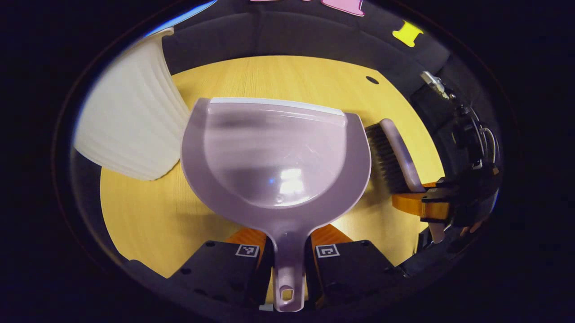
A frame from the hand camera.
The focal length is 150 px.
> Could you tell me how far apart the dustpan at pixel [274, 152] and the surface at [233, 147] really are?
Around 4.7 cm
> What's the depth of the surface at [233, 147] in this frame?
Around 15.4 cm
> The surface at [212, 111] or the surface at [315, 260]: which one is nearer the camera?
The surface at [315, 260]
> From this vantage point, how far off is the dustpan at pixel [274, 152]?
Around 16.0 cm
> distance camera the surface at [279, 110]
Around 15.8 cm
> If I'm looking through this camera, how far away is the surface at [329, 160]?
Around 16.7 cm
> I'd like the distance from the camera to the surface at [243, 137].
Around 15.7 cm
